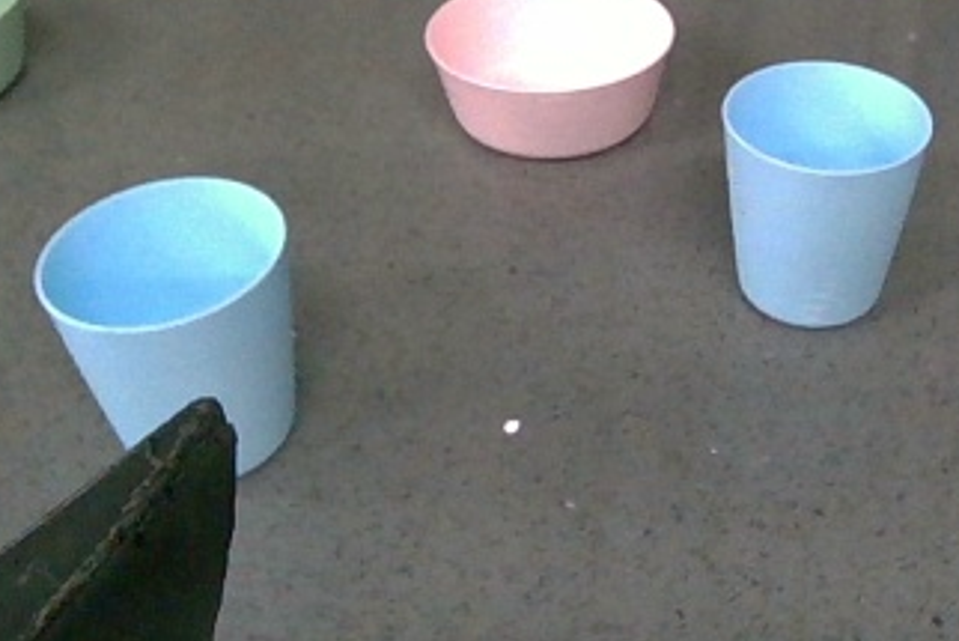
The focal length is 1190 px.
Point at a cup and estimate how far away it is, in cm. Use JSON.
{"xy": [823, 138], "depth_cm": 47.9}
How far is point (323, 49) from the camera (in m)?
0.662
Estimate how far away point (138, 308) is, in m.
0.401
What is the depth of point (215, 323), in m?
0.355
